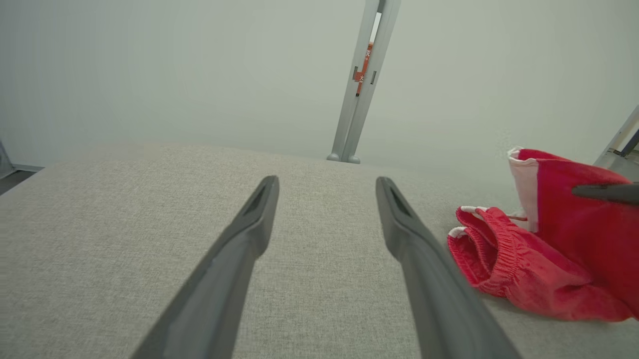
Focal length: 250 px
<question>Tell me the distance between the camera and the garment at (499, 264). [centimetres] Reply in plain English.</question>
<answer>Judging by eye, the garment at (499, 264) is 22.0 cm from the camera.</answer>
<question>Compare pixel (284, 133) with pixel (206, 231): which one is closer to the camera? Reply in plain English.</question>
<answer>Comparing how far pixel (284, 133) and pixel (206, 231) are from the camera, the nearer is pixel (206, 231).</answer>
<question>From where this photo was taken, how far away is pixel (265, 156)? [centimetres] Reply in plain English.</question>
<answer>The camera is separated from pixel (265, 156) by 41.7 cm.</answer>
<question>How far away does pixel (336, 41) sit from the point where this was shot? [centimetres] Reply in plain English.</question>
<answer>Pixel (336, 41) has a depth from the camera of 60.9 cm.</answer>
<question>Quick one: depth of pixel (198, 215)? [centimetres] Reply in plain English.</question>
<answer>From where the picture was taken, pixel (198, 215) is about 26.6 cm away.</answer>
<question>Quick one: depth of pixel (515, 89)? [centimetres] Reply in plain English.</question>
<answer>The camera sees pixel (515, 89) at a depth of 70.9 cm.</answer>
